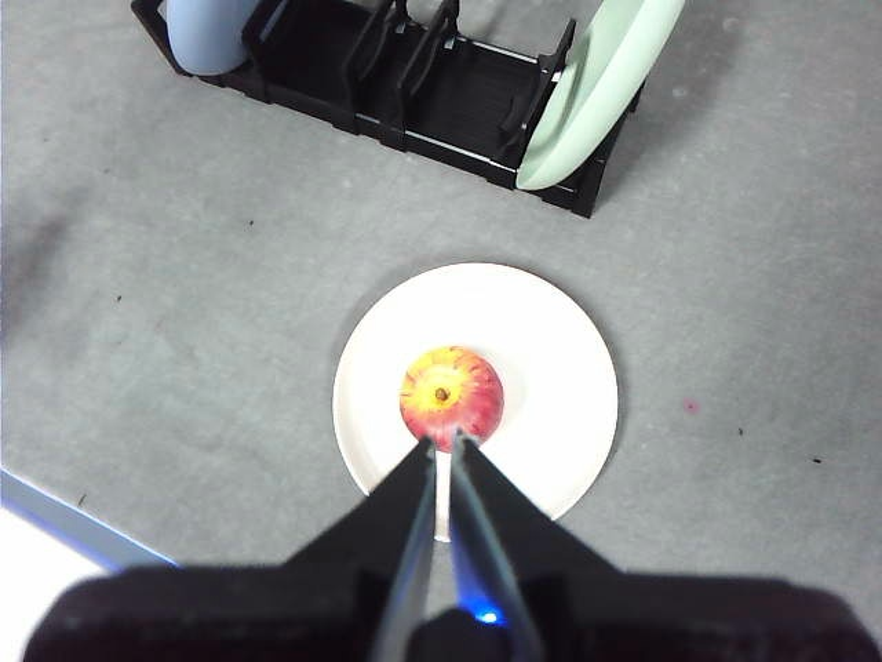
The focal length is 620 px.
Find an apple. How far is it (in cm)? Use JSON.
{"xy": [451, 389], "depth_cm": 40.7}
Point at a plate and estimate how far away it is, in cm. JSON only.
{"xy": [546, 350], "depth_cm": 47.2}
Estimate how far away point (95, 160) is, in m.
0.555
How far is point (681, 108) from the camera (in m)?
0.524
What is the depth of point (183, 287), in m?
0.510
